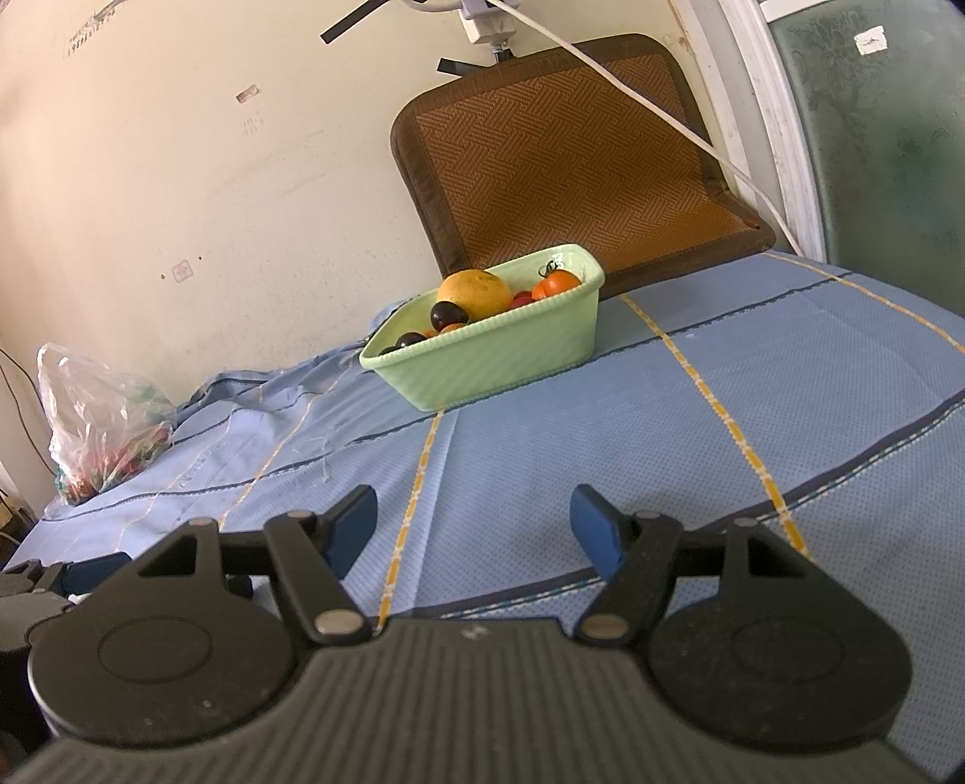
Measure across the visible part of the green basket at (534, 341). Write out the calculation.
Actual size ≈ 14.7 cm
Opposite edges: (373, 369), (598, 295)
Size in the image = √((598 - 373)² + (369 - 295)²) = 237 px
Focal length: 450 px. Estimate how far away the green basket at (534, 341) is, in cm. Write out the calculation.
Depth = focal length · actual size / size in the image = 450 · 14.7 / 237 = 27.9 cm
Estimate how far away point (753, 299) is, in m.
0.27
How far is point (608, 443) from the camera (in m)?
0.20
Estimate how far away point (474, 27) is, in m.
0.37
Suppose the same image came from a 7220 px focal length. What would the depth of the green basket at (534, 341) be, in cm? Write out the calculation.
Depth = focal length · actual size / size in the image = 7220 · 14.7 / 237 = 447.8 cm
